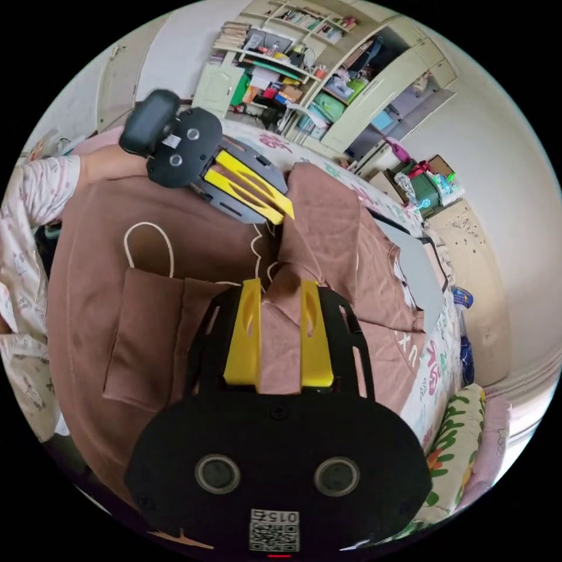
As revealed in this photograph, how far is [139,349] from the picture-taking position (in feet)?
0.51

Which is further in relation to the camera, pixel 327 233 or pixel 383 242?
pixel 383 242

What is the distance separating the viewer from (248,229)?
0.31m

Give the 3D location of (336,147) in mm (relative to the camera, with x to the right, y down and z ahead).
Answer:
(1241, -3093, 2789)

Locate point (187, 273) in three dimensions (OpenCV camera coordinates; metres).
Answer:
(-0.147, -0.020, 0.236)

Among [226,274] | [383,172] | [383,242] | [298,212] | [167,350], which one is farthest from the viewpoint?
[383,172]

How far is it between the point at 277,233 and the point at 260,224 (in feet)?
0.14

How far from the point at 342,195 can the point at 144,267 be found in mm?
624

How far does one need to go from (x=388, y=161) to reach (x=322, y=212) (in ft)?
10.52

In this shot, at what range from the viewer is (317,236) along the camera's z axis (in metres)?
0.40

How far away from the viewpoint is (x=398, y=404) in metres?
0.35

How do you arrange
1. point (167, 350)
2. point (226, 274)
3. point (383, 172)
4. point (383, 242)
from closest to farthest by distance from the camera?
point (167, 350) → point (226, 274) → point (383, 242) → point (383, 172)

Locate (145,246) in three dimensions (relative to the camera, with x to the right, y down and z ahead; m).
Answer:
(-0.216, -0.063, 0.207)

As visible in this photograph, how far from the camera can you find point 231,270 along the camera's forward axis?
0.27 meters

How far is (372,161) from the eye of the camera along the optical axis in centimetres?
228.0

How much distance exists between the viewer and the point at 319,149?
2.81 metres

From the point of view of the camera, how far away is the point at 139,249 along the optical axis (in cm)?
20.2

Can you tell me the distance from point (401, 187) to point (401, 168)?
2.336 feet

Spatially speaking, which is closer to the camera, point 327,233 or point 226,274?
point 226,274

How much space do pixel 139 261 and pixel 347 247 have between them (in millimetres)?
470

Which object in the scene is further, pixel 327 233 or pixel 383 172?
pixel 383 172

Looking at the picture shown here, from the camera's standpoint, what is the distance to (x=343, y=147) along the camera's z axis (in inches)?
110.13

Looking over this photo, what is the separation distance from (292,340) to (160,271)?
23.8 centimetres
